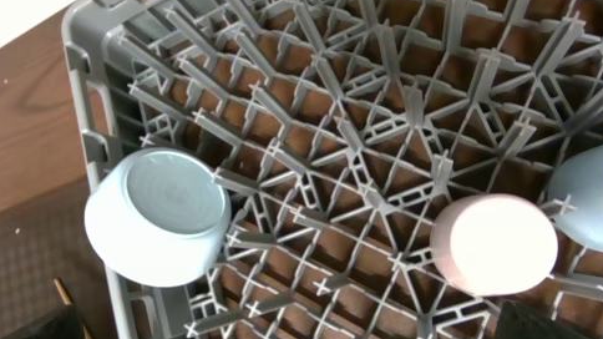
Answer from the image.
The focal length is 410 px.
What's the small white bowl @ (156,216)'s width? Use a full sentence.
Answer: The span of the small white bowl @ (156,216) from edge to edge is 10.8 centimeters.
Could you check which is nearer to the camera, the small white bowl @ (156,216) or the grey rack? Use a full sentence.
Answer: Weighing the small white bowl @ (156,216) against the grey rack for camera distance, the nearer is the small white bowl.
